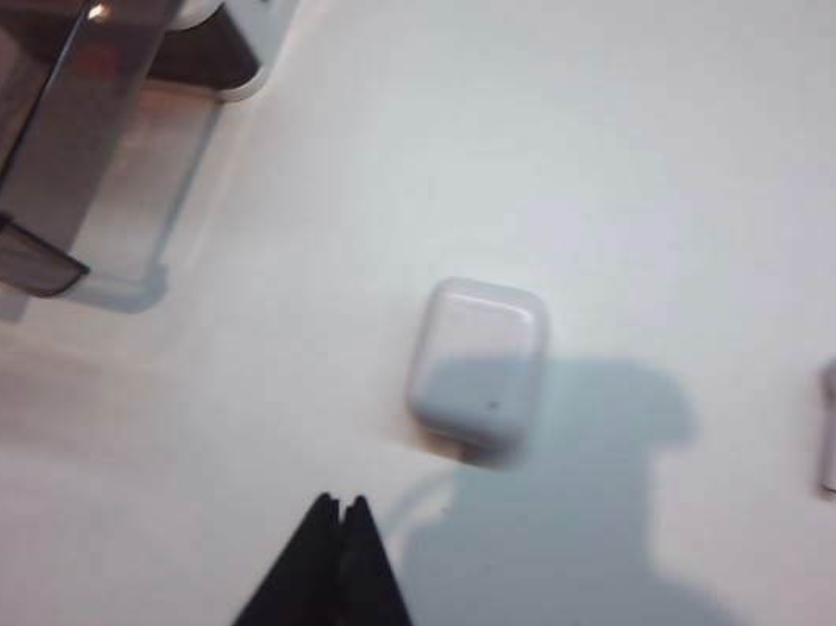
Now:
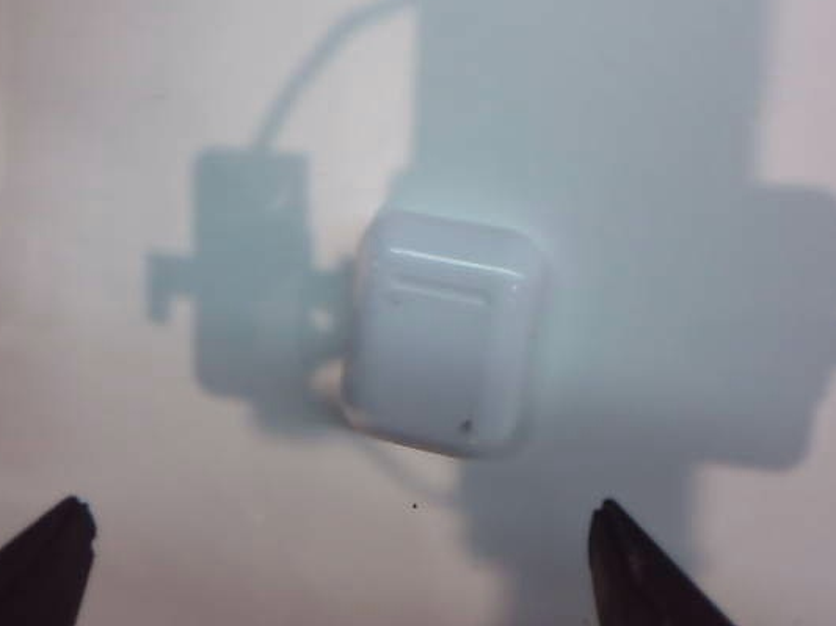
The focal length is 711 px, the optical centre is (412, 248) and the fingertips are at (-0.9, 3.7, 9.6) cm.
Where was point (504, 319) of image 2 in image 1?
[521, 334]
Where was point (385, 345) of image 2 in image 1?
[444, 346]
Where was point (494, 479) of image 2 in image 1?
[507, 484]
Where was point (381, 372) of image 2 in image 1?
[439, 366]
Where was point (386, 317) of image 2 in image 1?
[445, 330]
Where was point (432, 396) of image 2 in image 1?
[472, 382]
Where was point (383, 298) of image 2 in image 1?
[445, 316]
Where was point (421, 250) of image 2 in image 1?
[470, 295]
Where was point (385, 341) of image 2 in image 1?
[444, 343]
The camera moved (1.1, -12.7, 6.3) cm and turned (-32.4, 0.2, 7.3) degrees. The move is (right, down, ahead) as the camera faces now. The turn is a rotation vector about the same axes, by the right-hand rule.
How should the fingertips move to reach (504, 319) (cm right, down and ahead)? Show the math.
Match in image 1: (521, 334)
Lens distortion: small
Without the rotation = (521, 334) rotated by (32.4, -0.2, -7.3) degrees = (513, -107)
Disparity in y = -107 - 319 = -426 px
Pixels from centre = -107 - 248 = -355 px
Depth = (focal length * move down - pixels from centre * move ahead) / disparity = (711 * (-12.7) - (-355) * 6.3) / (-426) = (-9029.7 - (-2236.5)) / (-426) = -6793.2 / (-426) = 15.9 cm
Right of the camera = (x - centre x) * depth / focal length = (504 - 412) * 15.9 / 711 = 2.1 cm
Down from the camera = (y - centre y) * depth / focal length = (319 - 248) * 15.9 / 711 = 1.6 cm
From the fingertips = (right, down, depth) - fingertips = (2.1, 1.6, 15.9) - (-0.9, 3.7, 9.6) = (3.0, -2.1, 6.3) cm
Between the fingers? no
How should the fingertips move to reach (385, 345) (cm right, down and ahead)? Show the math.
Match in image 1: (444, 346)
Lens distortion: small
Without the rotation = (444, 346) rotated by (32.4, -0.2, -7.3) degrees = (430, -81)
Disparity in y = -81 - 345 = -426 px
Pixels from centre = -81 - 248 = -329 px
Depth = (focal length * move down - pixels from centre * move ahead) / disparity = (711 * (-12.7) - (-329) * 6.3) / (-426) = (-9029.7 - (-2072.7)) / (-426) = -6957 / (-426) = 16.3 cm
Right of the camera = (x - centre x) * depth / focal length = (385 - 412) * 16.3 / 711 = -0.6 cm
Down from the camera = (y - centre y) * depth / focal length = (345 - 248) * 16.3 / 711 = 2.2 cm
From the fingertips = (right, down, depth) - fingertips = (-0.6, 2.2, 16.3) - (-0.9, 3.7, 9.6) = (0.3, -1.5, 6.7) cm
Between the fingers? no
